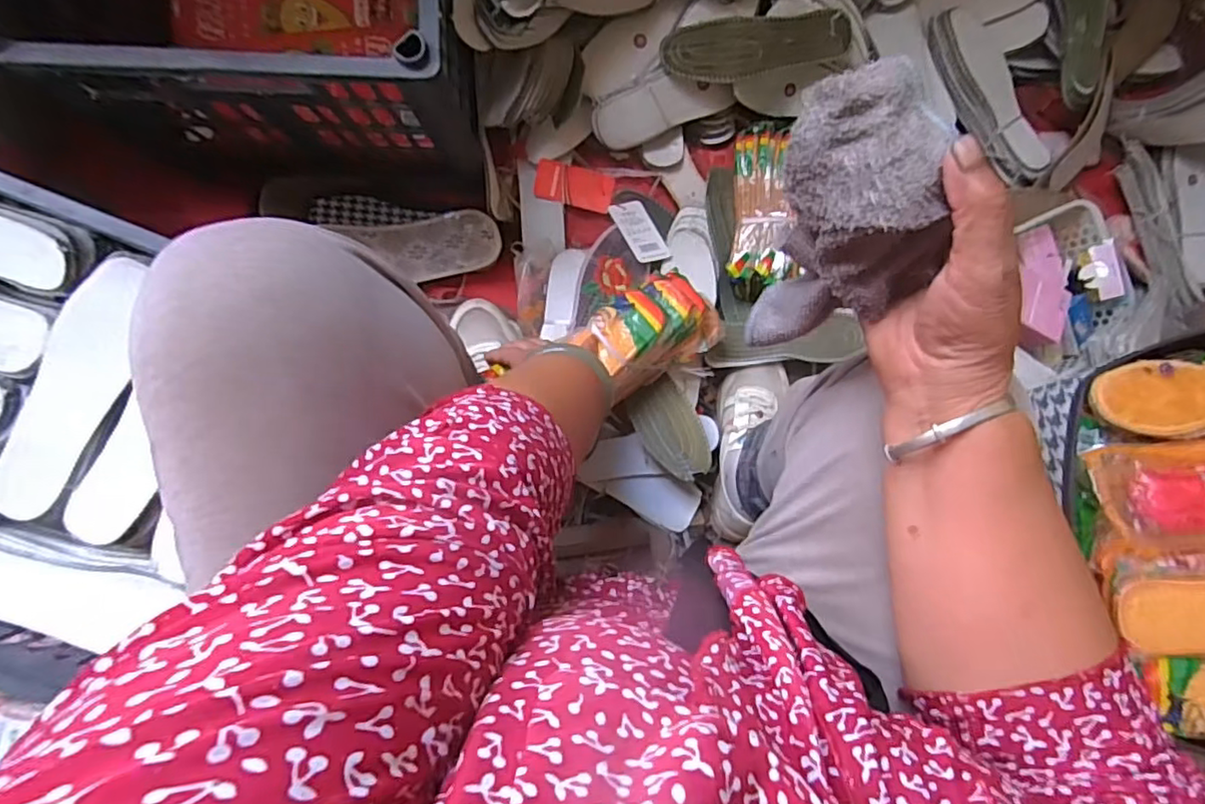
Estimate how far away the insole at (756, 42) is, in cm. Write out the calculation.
Edges: (661, 57), (851, 38)
Real span ≈ 22.4 cm
Apparent span = sqrt((851 - 661)^2 + (57 - 38)^2) = 191 px
Focal length ≈ 620 px
Depth = focal length * real span / apparent span = 620 * 22.4 / 191 = 72.7 cm
